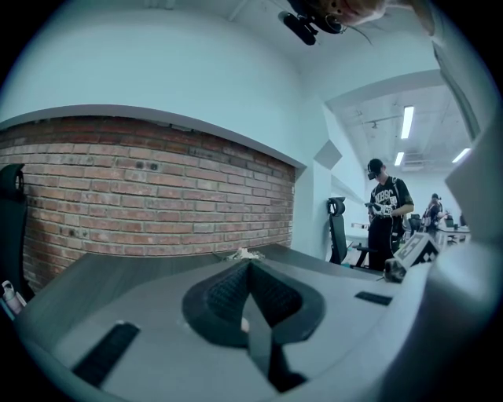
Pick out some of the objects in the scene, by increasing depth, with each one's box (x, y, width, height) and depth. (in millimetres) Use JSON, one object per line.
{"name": "crumpled white tissue", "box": [226, 247, 39, 14], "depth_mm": 473}
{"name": "black office chair", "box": [327, 197, 49, 71], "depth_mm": 897}

